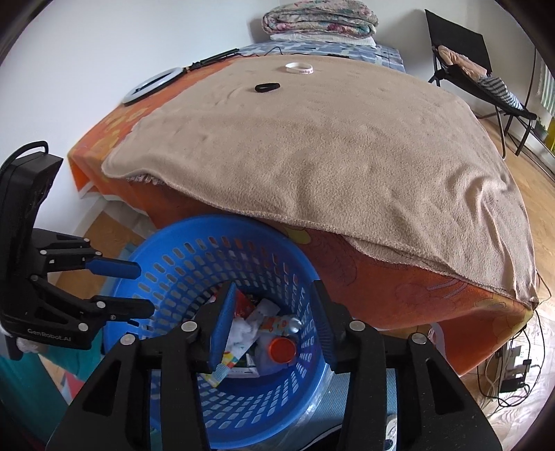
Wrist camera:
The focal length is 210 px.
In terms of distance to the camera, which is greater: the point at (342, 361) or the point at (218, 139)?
point at (218, 139)
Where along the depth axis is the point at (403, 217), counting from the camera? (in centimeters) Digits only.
14.2
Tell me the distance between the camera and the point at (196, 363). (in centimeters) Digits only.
6.3
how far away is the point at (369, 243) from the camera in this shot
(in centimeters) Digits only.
14.2
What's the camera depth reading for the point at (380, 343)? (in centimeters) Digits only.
6.2
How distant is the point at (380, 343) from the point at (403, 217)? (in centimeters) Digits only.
11.3
